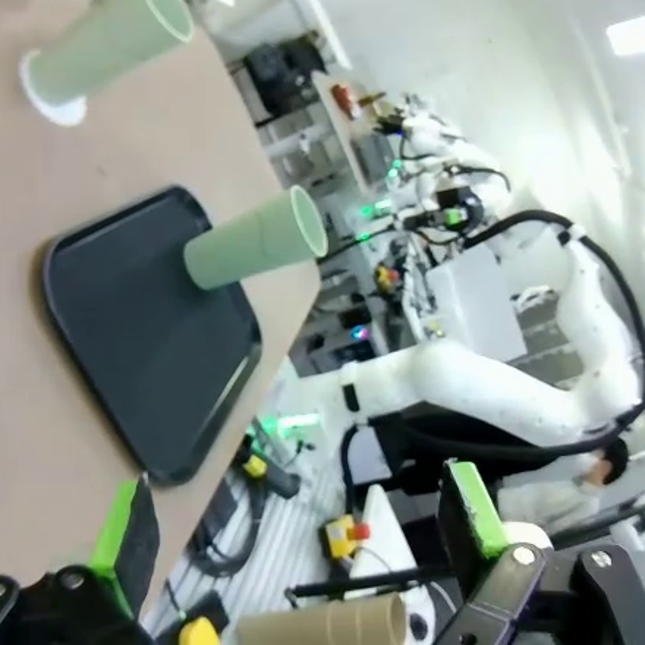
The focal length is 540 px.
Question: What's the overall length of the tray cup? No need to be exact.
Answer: ~0.18 m

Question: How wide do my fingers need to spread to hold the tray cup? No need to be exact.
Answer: ~0.07 m

